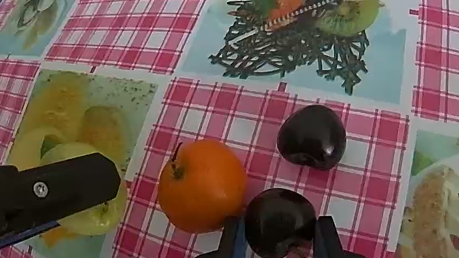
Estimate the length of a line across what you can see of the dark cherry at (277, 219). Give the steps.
Real size ~ 2.4 cm
Endpoints: (264, 190), (292, 250)
Apparent size = sqrt((292 - 264)**2 + (250 - 190)**2) = 66 px
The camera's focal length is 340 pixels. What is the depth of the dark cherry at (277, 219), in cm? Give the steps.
Depth = focal length * real size / apparent size = 340 * 2.4 / 66 = 12.4 cm
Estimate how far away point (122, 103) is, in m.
0.171
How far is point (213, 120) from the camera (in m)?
0.158
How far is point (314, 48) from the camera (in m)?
0.162
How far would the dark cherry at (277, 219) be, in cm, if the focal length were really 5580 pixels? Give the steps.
Depth = focal length * real size / apparent size = 5580 * 2.4 / 66 = 202.9 cm
